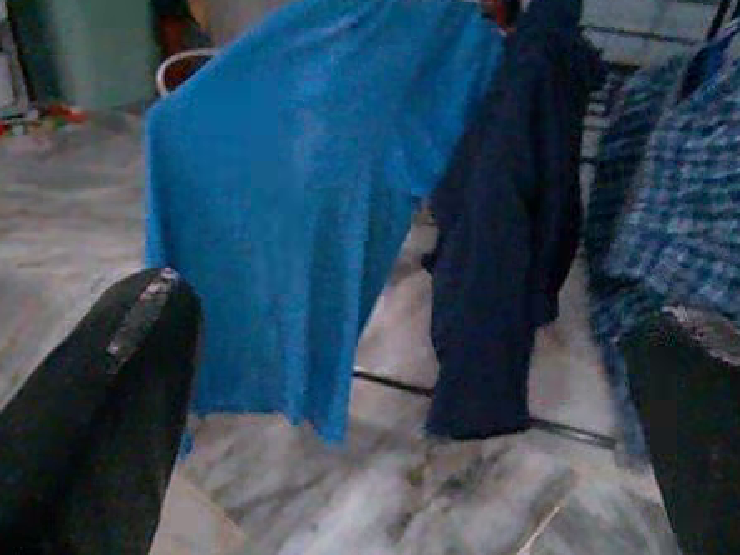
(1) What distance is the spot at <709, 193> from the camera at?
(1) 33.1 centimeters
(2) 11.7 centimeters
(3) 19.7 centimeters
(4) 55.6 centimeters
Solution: 4
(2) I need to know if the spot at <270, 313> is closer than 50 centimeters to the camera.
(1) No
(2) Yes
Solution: 1
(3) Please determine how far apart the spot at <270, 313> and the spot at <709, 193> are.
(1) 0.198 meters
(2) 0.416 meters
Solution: 2
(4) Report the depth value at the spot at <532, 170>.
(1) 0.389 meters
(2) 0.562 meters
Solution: 2
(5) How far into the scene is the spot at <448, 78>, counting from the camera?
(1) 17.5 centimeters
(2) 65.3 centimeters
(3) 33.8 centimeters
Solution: 2
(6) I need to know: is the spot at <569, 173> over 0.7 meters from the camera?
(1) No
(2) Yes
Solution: 1
